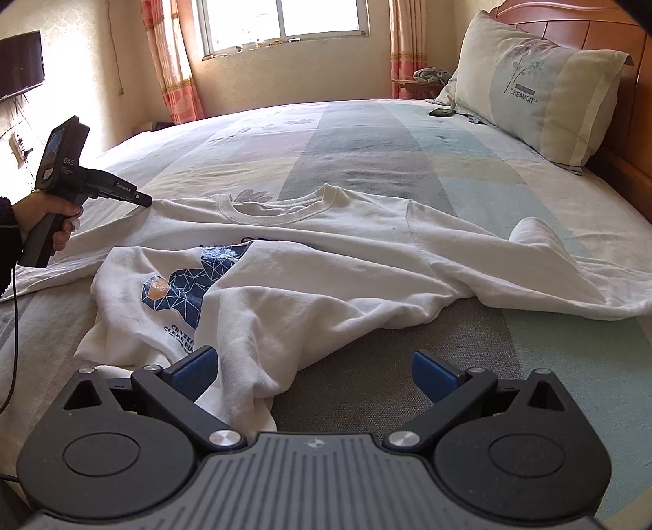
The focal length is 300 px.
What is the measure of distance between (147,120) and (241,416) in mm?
3043

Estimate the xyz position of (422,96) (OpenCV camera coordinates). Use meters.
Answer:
(0.738, -1.273, 1.739)

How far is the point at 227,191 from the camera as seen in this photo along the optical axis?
472mm

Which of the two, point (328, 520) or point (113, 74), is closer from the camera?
point (328, 520)

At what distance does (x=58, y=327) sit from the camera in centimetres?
25.8

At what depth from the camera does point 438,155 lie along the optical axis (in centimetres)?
50.8

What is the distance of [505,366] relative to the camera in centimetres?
18.3

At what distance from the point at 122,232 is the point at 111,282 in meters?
0.210

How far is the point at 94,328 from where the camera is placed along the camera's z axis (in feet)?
0.681

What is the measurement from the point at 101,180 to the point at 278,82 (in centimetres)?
233.2

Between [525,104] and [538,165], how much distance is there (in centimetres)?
19.2

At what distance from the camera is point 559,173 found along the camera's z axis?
1.460 ft

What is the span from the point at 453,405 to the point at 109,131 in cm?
276.5

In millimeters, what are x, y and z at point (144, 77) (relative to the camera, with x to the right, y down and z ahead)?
(-1561, -1847, 1972)

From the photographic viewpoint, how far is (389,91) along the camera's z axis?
2.030 metres

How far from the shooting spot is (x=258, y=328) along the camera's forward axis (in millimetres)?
184

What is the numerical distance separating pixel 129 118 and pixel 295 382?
9.388 ft

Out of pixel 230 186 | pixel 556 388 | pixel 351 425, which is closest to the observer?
pixel 556 388

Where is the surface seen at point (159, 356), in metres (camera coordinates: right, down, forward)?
(-0.108, 0.053, 0.185)

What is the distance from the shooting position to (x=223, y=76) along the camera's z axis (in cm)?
205.8

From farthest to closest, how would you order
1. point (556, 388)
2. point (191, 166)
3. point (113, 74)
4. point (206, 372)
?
point (113, 74)
point (191, 166)
point (206, 372)
point (556, 388)

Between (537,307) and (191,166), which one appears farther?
(191,166)

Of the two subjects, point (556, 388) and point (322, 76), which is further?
point (322, 76)
